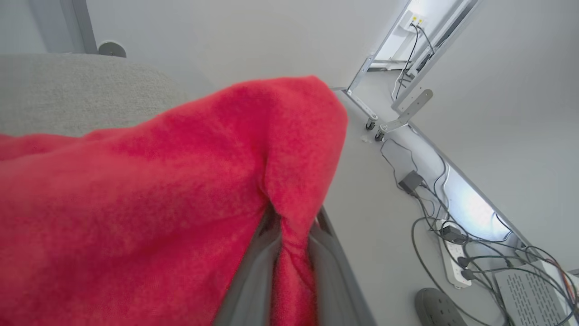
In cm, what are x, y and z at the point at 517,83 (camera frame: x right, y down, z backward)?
(68.1, -23.7, -63.6)

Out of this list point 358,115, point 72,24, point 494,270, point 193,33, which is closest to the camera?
point 72,24

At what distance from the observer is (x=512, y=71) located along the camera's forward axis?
0.639m

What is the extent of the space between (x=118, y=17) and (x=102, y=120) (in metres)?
0.269

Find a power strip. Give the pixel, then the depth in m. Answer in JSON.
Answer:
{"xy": [453, 262], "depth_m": 0.594}

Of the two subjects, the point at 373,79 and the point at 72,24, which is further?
the point at 373,79

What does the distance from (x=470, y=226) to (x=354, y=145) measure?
0.477 metres

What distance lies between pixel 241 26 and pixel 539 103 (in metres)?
0.856

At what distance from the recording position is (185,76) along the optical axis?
52.3cm

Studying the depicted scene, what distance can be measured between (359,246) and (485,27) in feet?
2.510

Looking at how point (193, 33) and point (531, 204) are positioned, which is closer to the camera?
point (193, 33)

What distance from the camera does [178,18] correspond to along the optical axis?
0.424 m

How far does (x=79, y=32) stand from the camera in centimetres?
32.2

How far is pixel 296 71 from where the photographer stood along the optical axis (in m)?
0.753

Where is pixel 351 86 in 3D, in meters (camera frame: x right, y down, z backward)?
(0.279, -0.339, -0.994)

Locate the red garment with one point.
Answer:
(158, 189)

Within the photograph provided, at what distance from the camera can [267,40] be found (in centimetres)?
59.6

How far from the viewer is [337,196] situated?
620mm

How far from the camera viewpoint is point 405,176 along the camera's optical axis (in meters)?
0.747
